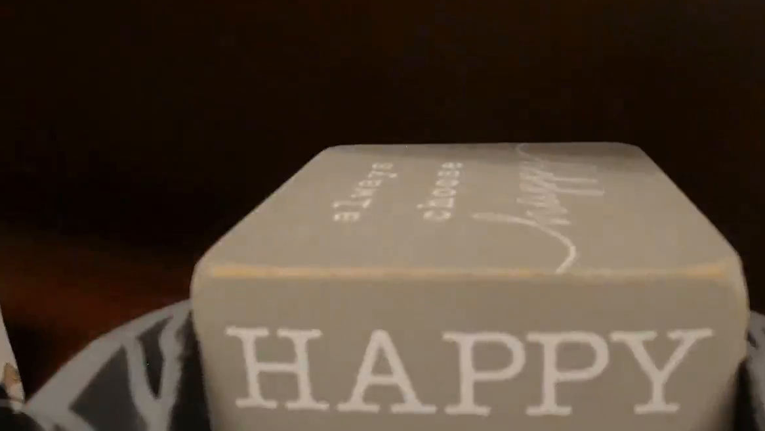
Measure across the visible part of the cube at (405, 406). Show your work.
Actual span ≈ 7.4 cm
Edges: (210, 408), (732, 405)
Span in the image = √((732 - 210)² + (408 - 405)²) = 522 px
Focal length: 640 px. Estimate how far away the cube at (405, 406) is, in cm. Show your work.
Depth = focal length × actual span / span in the image = 640 × 7.4 / 522 = 9.1 cm
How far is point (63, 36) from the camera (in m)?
0.41
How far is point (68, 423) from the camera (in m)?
0.07
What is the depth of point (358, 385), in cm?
8.6
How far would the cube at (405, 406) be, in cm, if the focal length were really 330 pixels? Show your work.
Depth = focal length × actual span / span in the image = 330 × 7.4 / 522 = 4.7 cm
